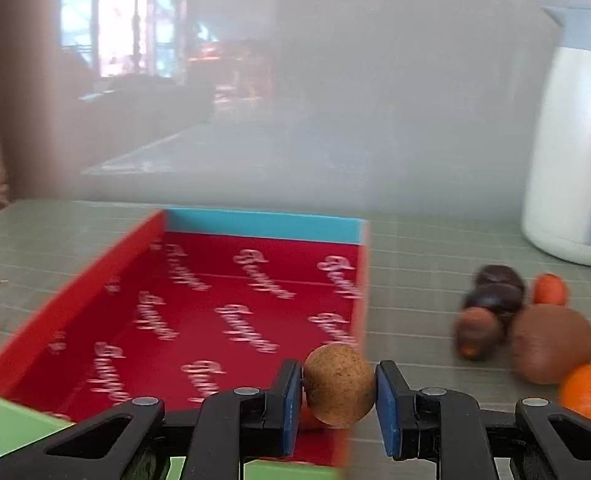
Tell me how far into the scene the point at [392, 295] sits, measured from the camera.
Close to 35.0cm.
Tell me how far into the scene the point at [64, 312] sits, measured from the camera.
Close to 23.7cm.
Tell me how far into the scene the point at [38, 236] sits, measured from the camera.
Close to 46.3cm.
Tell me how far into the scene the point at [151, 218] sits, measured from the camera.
Close to 34.2cm.
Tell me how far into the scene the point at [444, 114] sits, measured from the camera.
Close to 49.4cm.
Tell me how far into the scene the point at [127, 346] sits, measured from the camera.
Close to 28.3cm.
